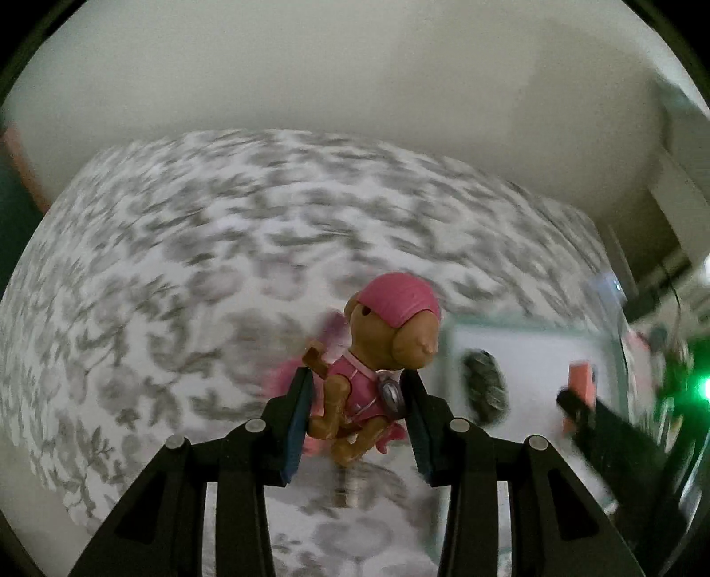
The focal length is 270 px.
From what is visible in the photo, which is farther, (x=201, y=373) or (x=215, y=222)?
(x=215, y=222)

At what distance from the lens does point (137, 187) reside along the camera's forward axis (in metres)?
0.331

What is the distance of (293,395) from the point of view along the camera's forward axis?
0.310 ft

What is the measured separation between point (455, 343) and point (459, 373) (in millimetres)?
31

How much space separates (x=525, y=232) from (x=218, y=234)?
43.0cm

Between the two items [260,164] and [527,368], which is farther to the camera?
[260,164]

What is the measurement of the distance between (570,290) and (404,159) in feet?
1.089

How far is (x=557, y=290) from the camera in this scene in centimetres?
30.7

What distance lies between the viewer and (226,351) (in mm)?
234

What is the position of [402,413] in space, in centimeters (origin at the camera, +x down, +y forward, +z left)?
(4.0, 9.5, -1.8)

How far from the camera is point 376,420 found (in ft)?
0.317

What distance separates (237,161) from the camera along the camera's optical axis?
362 millimetres

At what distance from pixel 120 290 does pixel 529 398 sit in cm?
49.0

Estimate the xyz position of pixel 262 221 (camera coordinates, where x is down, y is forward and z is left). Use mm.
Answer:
(-101, 306, 111)

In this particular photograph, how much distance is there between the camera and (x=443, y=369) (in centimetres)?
24.4

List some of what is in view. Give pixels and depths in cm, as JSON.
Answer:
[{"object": "salmon block", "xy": [581, 382], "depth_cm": 15.6}, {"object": "leaf-patterned cloth", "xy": [178, 266], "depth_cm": 26.8}, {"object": "brown toy dog", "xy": [391, 337], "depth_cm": 9.4}, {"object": "tray", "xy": [533, 331], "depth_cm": 25.4}]

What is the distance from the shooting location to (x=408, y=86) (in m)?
0.342

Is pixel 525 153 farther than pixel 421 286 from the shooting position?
Yes
